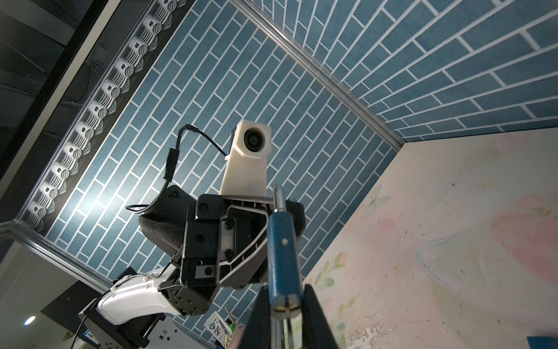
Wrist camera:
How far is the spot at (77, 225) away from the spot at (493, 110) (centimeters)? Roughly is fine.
121
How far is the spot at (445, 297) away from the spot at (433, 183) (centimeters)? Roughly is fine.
25
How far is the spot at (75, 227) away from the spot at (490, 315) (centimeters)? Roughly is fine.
109
